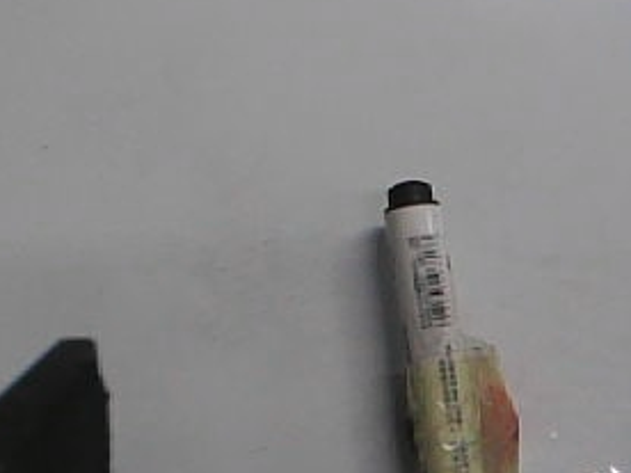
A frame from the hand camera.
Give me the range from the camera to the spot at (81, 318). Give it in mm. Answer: 339
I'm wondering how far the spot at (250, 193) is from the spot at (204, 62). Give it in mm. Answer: 44
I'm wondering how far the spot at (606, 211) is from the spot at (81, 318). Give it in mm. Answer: 159
